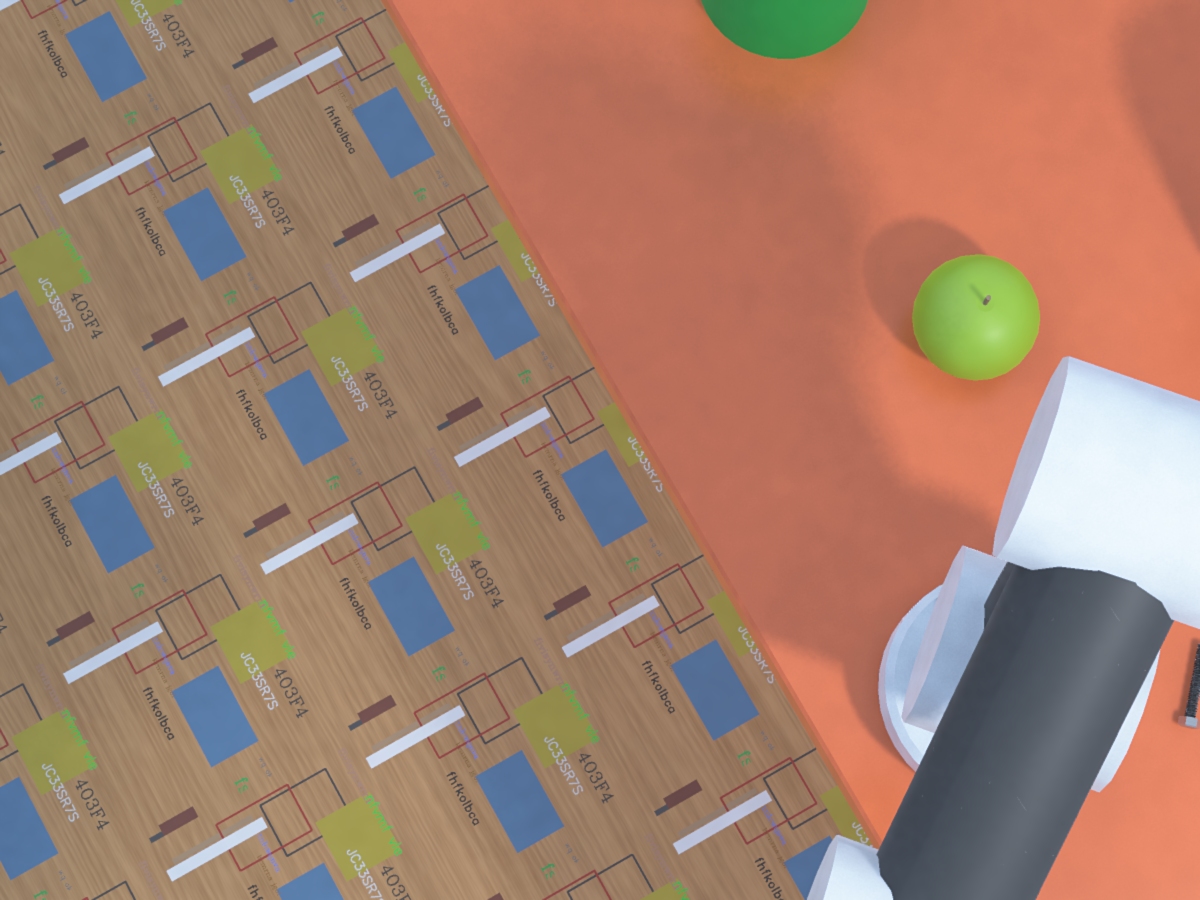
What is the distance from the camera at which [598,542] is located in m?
1.792

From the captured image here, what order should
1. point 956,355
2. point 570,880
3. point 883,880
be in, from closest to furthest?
point 883,880 → point 956,355 → point 570,880

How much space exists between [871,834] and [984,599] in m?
0.188

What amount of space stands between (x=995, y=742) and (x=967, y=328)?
0.287 metres

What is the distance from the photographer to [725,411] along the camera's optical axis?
3.853 feet

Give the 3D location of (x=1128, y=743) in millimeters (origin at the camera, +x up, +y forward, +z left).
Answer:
(-125, 996, -225)

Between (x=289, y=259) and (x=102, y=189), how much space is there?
6.28 inches

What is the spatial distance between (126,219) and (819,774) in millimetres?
690

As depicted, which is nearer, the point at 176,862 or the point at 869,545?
the point at 869,545

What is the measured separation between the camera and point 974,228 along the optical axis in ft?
3.912

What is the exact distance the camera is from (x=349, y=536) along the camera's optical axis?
1.793 meters

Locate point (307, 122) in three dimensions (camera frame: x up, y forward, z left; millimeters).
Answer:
(260, 1856, 232)

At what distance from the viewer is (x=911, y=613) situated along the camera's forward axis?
3.682 ft

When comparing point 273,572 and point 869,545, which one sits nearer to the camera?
point 869,545

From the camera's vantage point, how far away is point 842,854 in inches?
36.64

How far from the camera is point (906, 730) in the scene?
1109 mm

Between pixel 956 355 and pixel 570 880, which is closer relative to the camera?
pixel 956 355

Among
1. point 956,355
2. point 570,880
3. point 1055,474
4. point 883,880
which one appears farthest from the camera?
point 570,880

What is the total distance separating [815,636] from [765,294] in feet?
0.575

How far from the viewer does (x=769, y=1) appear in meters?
1.138

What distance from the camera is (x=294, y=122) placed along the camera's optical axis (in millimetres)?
1856

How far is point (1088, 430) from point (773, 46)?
0.394 m

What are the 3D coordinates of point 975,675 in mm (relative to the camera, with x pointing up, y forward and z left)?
(-87, 909, -146)
